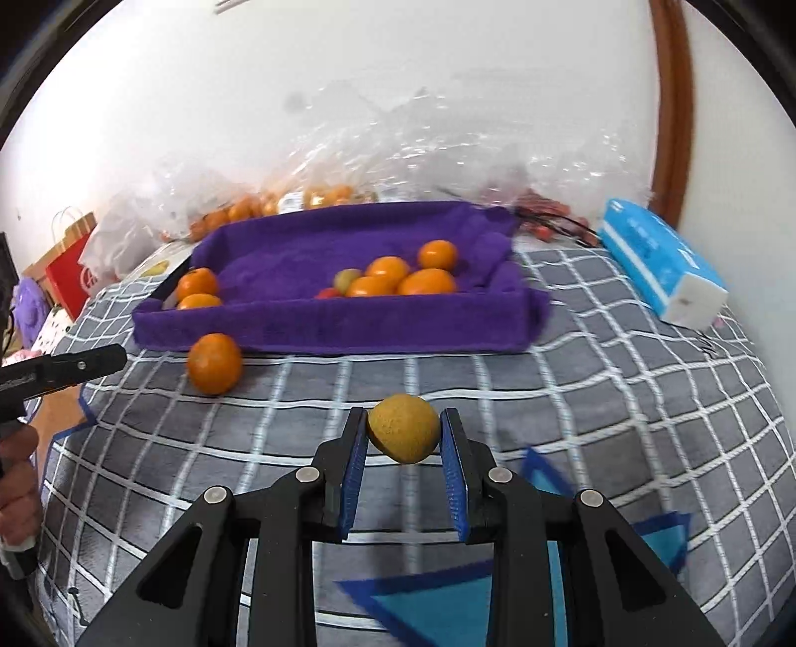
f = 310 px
Question: What's the camera depth reading for the small yellow fruit at (404, 425)?
Answer: It's about 4.0 inches away.

Question: Do you know how wide the small yellow fruit at (404, 425) is?
Answer: Just about 0.9 inches.

Question: What is the distance between the big orange at (214, 365) and the purple-lined tray at (272, 264), measured point to point?
Answer: Around 6.9 inches, point to point.

Question: Report the depth value at the blue tissue pack at (653, 259).
Answer: Roughly 8.0 inches.

Question: how far the small yellow fruit at (404, 425) from the blue tissue pack at (653, 259)
Answer: The distance is about 10.5 inches.

